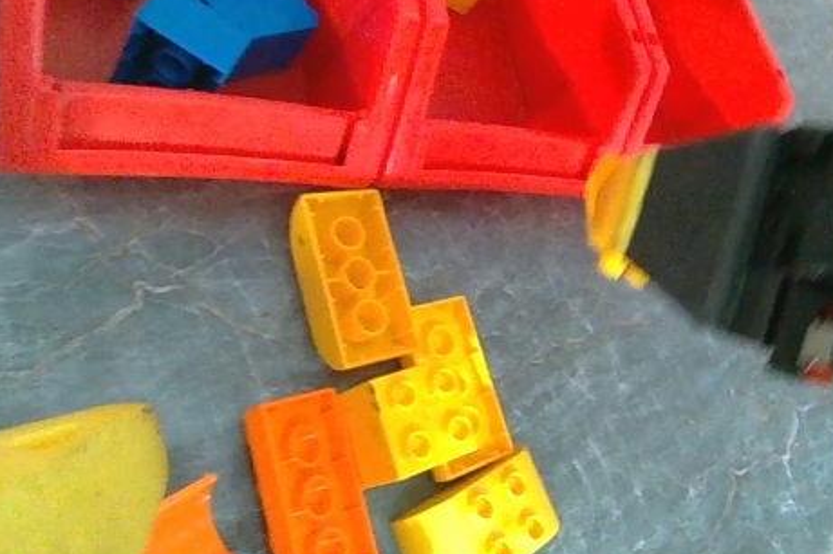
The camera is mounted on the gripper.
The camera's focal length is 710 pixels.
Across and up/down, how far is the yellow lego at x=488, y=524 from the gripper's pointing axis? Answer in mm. 6 mm to the left and 145 mm down
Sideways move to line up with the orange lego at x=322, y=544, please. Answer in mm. 57 mm to the left
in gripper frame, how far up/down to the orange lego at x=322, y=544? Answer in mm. 128 mm down
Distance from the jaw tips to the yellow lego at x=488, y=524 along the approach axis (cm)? 10.0 cm
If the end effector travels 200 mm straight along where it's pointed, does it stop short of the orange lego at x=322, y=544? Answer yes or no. no
